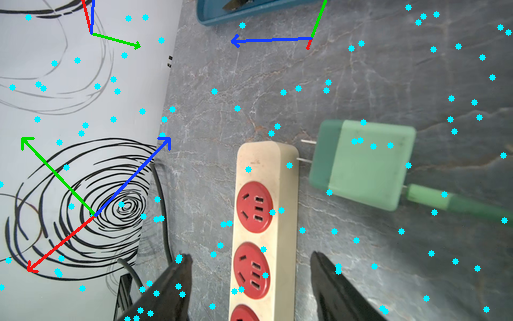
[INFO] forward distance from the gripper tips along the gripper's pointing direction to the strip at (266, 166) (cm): 5.6
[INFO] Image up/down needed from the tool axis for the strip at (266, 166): up
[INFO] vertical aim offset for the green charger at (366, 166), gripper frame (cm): 4.3 up
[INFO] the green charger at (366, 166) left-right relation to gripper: right
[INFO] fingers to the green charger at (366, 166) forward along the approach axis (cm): 2.1
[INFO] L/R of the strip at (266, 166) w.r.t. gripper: right
